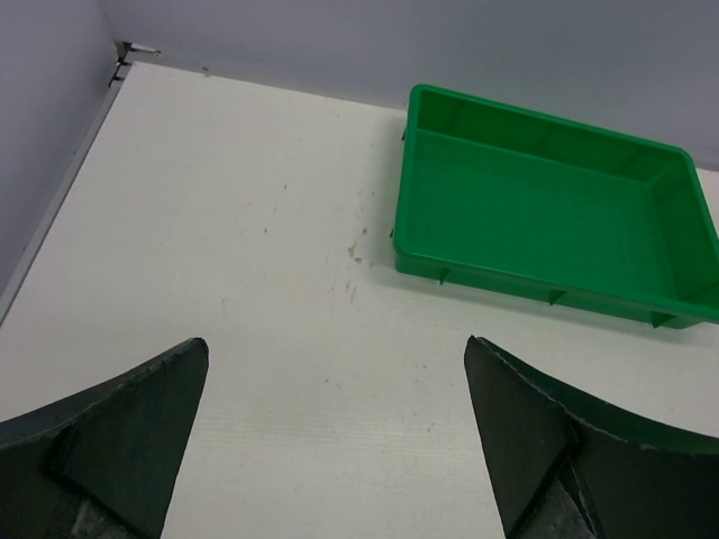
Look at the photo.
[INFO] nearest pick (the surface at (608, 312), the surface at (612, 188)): The surface at (608, 312)
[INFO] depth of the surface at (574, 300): 46.3 cm
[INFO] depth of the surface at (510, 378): 10.9 cm
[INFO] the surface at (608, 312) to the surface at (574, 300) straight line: 5.4 cm
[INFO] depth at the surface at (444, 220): 50.7 cm
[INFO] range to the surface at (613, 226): 55.1 cm
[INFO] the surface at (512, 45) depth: 53.4 cm
